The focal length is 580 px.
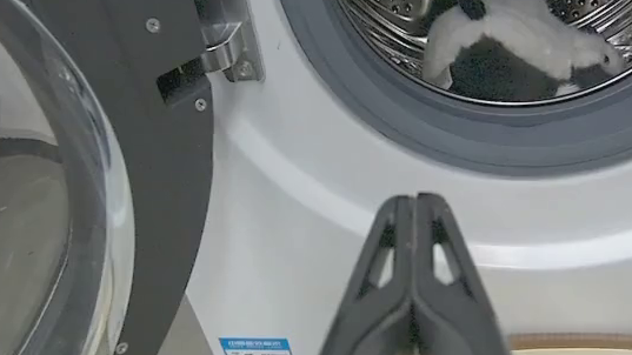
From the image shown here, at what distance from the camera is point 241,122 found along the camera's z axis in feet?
1.423

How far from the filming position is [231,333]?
568mm

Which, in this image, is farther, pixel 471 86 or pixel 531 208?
pixel 471 86

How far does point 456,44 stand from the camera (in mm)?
519

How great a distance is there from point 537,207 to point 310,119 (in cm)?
18.9

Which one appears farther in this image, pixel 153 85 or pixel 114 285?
pixel 153 85

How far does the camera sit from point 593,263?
431 mm

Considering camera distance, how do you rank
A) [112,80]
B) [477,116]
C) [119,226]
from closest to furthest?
[119,226] → [112,80] → [477,116]

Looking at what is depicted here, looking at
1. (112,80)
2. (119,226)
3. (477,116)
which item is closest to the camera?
(119,226)

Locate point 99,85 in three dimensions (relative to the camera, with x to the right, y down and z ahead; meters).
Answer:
(-0.109, -0.047, 0.310)

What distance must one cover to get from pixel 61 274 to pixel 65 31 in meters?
0.129

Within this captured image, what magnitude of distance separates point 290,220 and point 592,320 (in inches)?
10.80

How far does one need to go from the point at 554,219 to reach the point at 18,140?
36.0 centimetres

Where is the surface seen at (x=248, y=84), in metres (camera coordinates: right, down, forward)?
(-0.047, -0.066, 0.418)

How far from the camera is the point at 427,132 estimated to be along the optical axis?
16.34 inches

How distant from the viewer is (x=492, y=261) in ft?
1.488

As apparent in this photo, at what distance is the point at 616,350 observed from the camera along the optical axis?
46.8cm

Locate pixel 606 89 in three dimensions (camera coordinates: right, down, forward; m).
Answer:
(0.237, -0.072, 0.439)

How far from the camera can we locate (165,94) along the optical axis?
35.3 cm

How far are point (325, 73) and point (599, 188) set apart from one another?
0.224 metres

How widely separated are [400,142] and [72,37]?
22.4 cm

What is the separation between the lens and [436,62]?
0.532 metres

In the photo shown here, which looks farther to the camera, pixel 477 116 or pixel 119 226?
pixel 477 116
